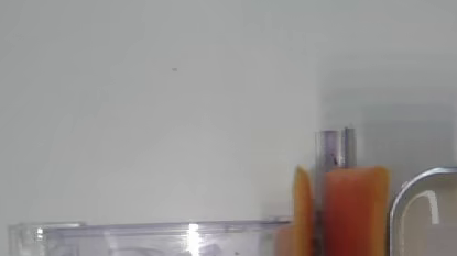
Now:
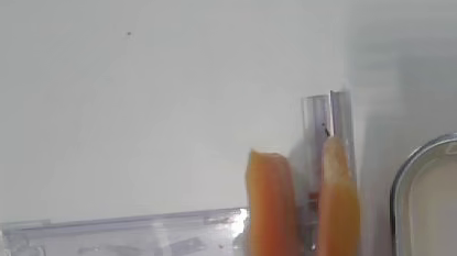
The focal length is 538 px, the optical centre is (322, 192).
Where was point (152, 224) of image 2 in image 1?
[175, 231]
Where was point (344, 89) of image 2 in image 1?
[352, 126]
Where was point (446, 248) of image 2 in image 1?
out of view
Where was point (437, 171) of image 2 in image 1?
[423, 199]
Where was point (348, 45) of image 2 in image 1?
[356, 91]
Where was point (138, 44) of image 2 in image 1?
[180, 77]
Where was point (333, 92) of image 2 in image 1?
[347, 128]
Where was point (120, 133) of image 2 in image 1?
[157, 150]
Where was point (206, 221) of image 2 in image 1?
[227, 230]
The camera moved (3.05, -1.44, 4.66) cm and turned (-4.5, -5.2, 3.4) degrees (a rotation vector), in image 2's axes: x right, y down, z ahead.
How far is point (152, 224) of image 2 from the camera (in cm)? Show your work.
In image 1: (175, 231)
Lens distortion: small
With the camera's turn undone = (175, 231) rotated by (4.5, 5.2, -3.4) degrees = (228, 195)
Disparity in x = 228 - 152 = 76 px
Pixels from centre = 228 - 322 = -94 px
Depth = (focal length * move right - pixels from centre * move ahead) / disparity = (538 * 3.05 - (-94) * 4.66) / 76 = (1640.9 - (-438.04)) / 76 = 2078.94 / 76 = 27.4 cm
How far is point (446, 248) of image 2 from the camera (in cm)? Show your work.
In image 1: out of view, so can't triangulate
Depth by eye: about 26.1 cm
